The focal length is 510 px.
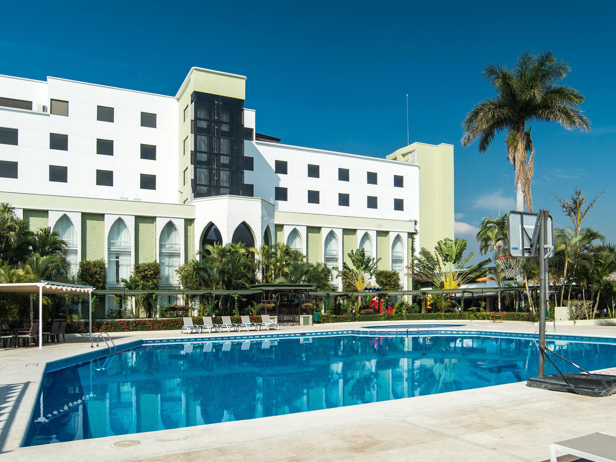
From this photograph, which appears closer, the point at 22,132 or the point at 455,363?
the point at 455,363

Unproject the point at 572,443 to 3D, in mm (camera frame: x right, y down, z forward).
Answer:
(1976, 1589, 3797)

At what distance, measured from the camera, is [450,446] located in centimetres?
514

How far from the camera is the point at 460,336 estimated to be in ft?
75.3

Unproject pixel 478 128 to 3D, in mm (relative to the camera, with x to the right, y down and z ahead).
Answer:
(9306, -5624, 27693)

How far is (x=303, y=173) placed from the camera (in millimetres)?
38281

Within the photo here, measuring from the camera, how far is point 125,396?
10.3m

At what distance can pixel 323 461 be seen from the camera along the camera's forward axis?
4.66 m

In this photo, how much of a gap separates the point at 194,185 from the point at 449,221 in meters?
22.6

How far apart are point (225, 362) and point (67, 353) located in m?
4.50

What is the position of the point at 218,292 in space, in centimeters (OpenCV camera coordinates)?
(-446, 305, 2519)

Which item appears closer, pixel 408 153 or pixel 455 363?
pixel 455 363

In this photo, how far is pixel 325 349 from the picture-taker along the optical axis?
60.7 ft

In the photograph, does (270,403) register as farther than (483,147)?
No

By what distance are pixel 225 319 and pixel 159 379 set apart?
1155 centimetres

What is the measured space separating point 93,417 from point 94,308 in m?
18.9

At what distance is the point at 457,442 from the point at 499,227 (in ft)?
110

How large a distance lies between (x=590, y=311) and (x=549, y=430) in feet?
89.8

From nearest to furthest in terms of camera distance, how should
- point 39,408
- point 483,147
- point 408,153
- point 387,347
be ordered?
point 39,408 → point 387,347 → point 483,147 → point 408,153

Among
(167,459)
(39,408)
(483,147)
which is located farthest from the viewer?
(483,147)

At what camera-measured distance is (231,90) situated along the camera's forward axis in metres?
34.2

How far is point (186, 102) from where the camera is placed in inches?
1342

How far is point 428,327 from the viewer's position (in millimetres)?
26962
